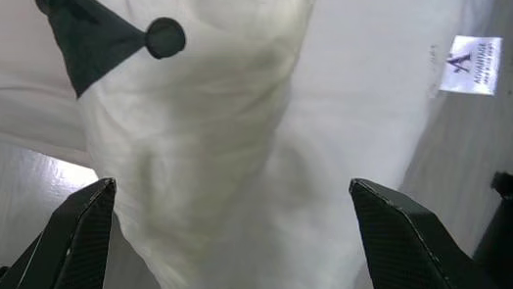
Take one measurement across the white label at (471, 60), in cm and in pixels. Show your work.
Actual span ≈ 3.8 cm
Opposite edges: (467, 92), (474, 38)
Span in the image = √((474 - 467)² + (92 - 38)²) = 54 px
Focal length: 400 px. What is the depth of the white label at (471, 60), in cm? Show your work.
Distance from the camera = focal length × actual span / span in the image = 400 × 3.8 / 54 = 28.1 cm
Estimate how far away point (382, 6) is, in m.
0.26
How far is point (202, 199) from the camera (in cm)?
19.6
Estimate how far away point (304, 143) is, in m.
0.25
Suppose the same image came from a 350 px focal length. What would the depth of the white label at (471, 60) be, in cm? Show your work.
Distance from the camera = focal length × actual span / span in the image = 350 × 3.8 / 54 = 24.6 cm
